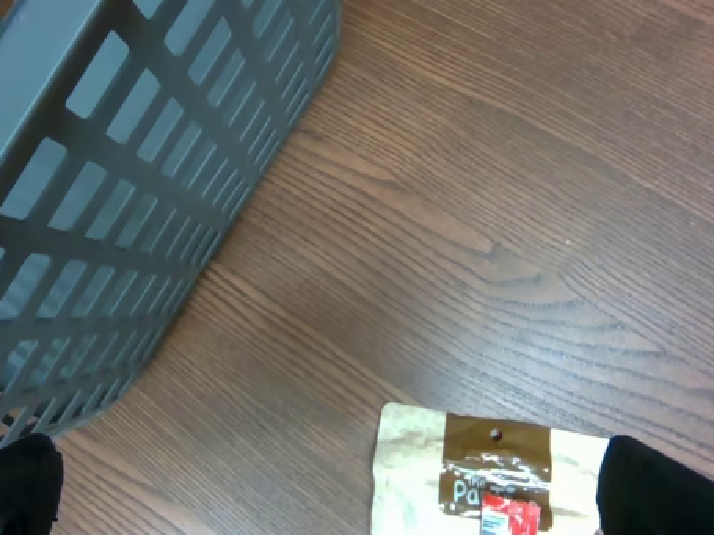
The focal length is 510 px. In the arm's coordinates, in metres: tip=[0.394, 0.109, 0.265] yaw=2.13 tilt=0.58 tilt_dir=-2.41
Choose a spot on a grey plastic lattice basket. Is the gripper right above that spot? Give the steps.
Grey plastic lattice basket: pixel (55, 132)
Spot straight below the gripper: (364, 373)
Error right in the image: about -0.079 m
Error up in the image: about 0.080 m
Image right, in the arm's axes = (cos(yaw), sin(yaw)) = (cos(2.13), sin(2.13)) = (-0.531, 0.848)
Image up, in the arm's axes = (-sin(yaw), cos(yaw)) = (-0.848, -0.531)
Move = error right * image right + error up * image up = -0.079 * (-0.531, 0.848) + 0.080 * (-0.848, -0.531) = (-0.026, -0.109) m
Target = tip + move = (0.394, 0.109) + (-0.026, -0.109) = (0.368, 0.000) m
Length of the move = sqrt((-0.026)^2 + (-0.109)^2) = 0.112 m
Lined up (within 0.02 m)? 0.112 >= 0.02, so no
